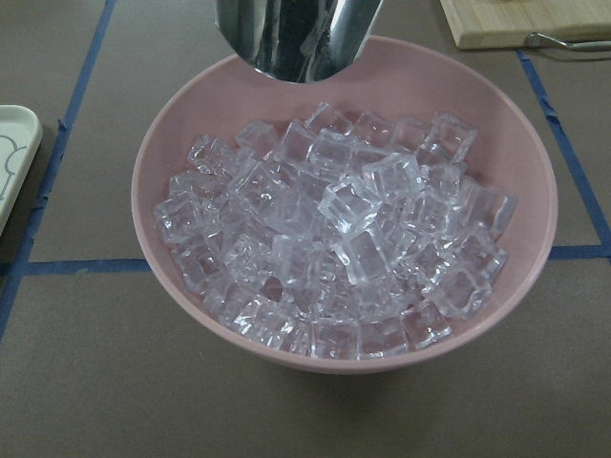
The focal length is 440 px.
### Work out how far the spot at pixel (185,136) is from the camera's viewpoint. [inches] Digits only.
9.9

### Not the pixel distance, the real one: how far is the spot at pixel (153,141) from the spot at pixel (242,135)? [inches] Digits only.
2.6

### Is the spot at pixel (595,397) more than 20 inches from where the picture was taken? Answer yes or no.
No

### Is the spot at pixel (294,15) nearer the camera than the spot at pixel (242,135) is? Answer yes or no.
Yes

### So how far away from us is the spot at pixel (525,99) in this picture? [inches] Digits only.
14.8

